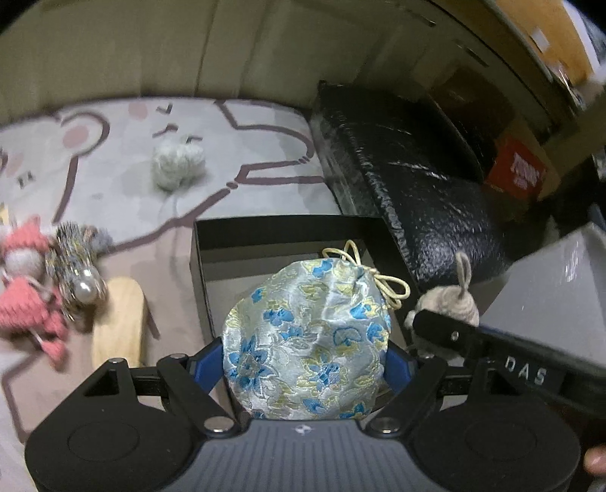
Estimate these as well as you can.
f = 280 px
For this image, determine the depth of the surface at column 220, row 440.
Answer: I'd say 5.4 cm.
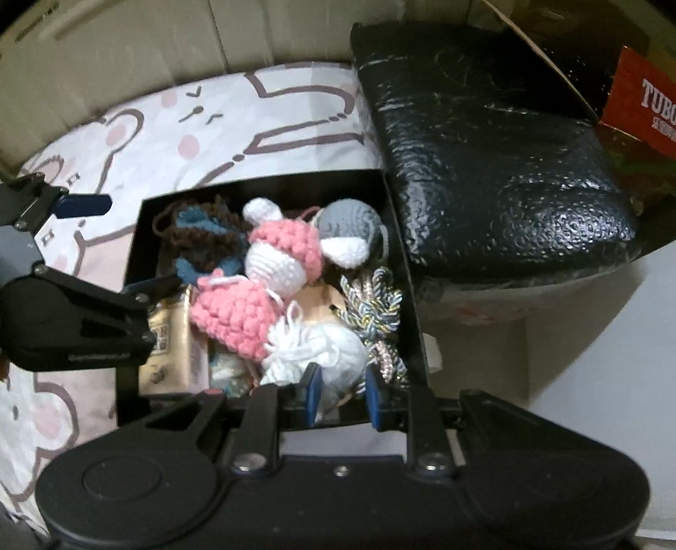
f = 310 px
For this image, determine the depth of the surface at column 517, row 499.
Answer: I'd say 4.1 cm.
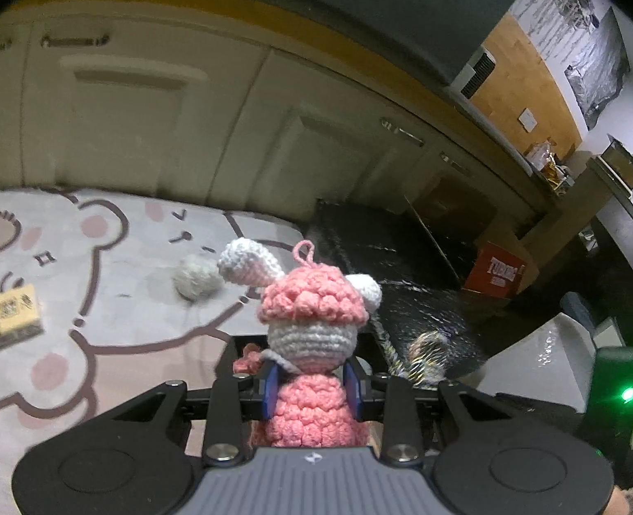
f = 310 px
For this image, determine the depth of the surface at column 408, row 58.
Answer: I'd say 34.8 cm.
